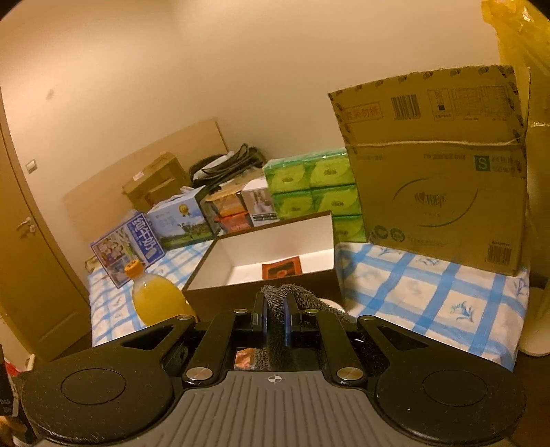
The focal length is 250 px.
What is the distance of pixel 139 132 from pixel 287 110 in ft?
3.617

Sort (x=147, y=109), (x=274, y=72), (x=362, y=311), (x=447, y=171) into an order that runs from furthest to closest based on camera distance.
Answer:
(x=147, y=109)
(x=274, y=72)
(x=362, y=311)
(x=447, y=171)

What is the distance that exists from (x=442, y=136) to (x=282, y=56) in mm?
1113

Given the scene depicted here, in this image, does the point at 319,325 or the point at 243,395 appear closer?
the point at 243,395

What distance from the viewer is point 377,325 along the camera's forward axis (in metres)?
0.082

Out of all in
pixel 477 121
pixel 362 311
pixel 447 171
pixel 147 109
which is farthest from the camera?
pixel 147 109

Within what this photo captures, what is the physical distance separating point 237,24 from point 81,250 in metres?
1.846

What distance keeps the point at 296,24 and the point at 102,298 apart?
1.552 metres

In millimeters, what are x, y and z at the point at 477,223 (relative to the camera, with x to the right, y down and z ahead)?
(391, -28, 380)

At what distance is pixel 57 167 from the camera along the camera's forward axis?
4.176ft

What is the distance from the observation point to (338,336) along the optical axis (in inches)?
2.99

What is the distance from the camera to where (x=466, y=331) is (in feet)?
1.084

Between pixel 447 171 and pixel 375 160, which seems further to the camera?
pixel 375 160

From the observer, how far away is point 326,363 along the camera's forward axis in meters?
0.062

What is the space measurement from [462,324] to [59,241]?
7.040 feet

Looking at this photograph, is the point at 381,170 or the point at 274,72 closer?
the point at 381,170

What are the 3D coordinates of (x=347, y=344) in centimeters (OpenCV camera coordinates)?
(2.2, 3.2, 7.1)

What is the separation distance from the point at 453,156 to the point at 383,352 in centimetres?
44.3

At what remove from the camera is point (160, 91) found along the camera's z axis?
5.256ft

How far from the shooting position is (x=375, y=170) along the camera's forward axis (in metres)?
0.520

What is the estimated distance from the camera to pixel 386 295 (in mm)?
485

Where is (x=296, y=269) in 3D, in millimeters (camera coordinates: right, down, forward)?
(58, 83, 674)

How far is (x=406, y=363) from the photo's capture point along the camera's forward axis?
0.186 ft
